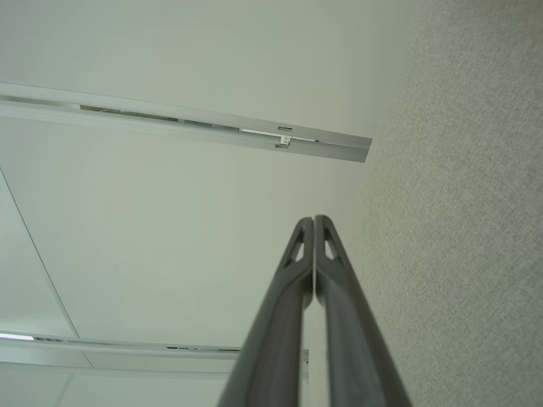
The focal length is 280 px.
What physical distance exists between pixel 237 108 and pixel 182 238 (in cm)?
48.6

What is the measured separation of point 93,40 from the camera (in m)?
0.64

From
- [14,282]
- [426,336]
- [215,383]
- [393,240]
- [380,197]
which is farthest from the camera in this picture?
[215,383]

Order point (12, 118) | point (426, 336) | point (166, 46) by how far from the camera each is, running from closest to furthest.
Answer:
point (426, 336)
point (166, 46)
point (12, 118)

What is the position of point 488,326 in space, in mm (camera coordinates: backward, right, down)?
(-154, 132, 75)

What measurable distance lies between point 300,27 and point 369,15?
150mm

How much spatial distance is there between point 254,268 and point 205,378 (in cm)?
73.6

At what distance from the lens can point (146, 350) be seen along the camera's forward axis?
1.36 meters

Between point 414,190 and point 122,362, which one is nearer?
point 414,190

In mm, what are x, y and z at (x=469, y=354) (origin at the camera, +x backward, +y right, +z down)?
(-166, 129, 99)

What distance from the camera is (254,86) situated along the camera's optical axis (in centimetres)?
66.5

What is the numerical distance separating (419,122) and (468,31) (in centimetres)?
8.1

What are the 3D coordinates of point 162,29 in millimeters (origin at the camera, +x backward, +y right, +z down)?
(-615, -231, -372)

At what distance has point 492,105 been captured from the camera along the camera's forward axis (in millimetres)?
167

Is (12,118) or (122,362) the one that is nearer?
(12,118)

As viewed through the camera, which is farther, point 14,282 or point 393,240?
point 14,282

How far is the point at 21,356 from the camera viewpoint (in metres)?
1.34

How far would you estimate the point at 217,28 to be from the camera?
60.5 centimetres

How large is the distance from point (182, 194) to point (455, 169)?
0.78 meters

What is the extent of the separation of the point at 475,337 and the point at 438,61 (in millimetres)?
230

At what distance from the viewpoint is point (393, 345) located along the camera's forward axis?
256 mm

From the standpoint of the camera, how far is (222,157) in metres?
0.79

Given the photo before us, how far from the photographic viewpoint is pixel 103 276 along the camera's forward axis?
108.3cm
